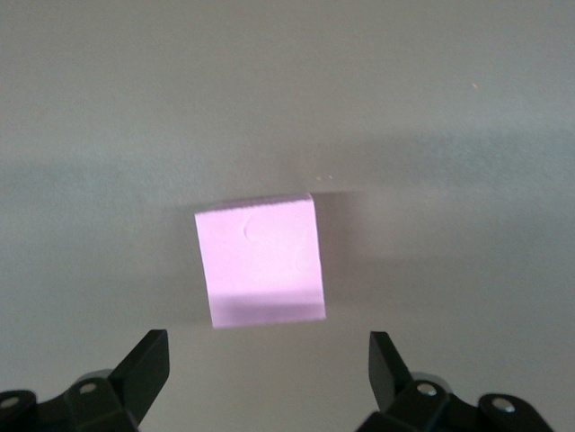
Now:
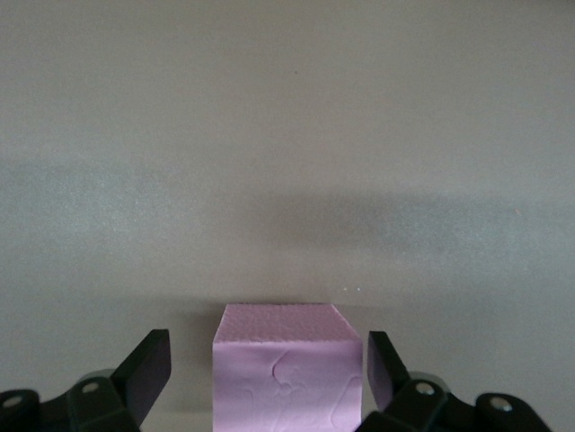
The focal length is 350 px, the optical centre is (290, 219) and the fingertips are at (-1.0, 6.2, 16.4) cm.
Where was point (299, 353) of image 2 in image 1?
[263, 216]
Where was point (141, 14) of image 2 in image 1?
out of view
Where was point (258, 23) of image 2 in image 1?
out of view
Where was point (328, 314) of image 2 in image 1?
[299, 196]
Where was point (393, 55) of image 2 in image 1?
out of view
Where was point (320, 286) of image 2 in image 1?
[296, 178]
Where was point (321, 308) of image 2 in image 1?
[296, 195]
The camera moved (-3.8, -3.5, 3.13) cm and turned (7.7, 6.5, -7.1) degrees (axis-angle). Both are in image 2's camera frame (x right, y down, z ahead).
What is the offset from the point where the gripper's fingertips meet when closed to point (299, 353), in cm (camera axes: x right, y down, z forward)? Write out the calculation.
In image 1: (263, 216)
Lens distortion: small
With the camera's turn undone = (263, 216) rotated by (-7.7, -6.5, 7.1) degrees = (220, 258)
Parallax in y = 258 − 353 = -95 px
Pixels from centre = 258 − 219 = 39 px
Depth = (focal length × move down − pixels from centre × move ahead) / parallax = (350 × (-3.5) − 39 × 3.13) / (-95) = (-1225 − 122.07) / (-95) = -1347.07 / (-95) = 14.2 cm
Right of the camera = (x − centre x) × depth / focal length = (299 − 290) × 14.2 / 350 = 0.4 cm
Down from the camera = (y − centre y) × depth / focal length = (353 − 219) × 14.2 / 350 = 5.4 cm
From the fingertips = (right, down, depth) − fingertips = (0.4, 5.4, 14.2) − (-1.0, 6.2, 16.4) = (1.4, -0.8, -2.2) cm
Is that point where the fingertips would close? yes
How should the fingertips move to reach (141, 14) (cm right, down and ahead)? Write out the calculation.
In image 1: out of view, so can't triangulate
Depth by eye ≈ 18.9 cm
Right of the camera ≈ -8.2 cm
Down from the camera ≈ -11.2 cm
From the fingertips = (right, down, depth) − fingertips = (-8.2, -11.2, 18.9) − (-1.0, 6.2, 16.4) = (-7.2, -17.4, 2.5) cm
Is that point where the fingertips would close? no
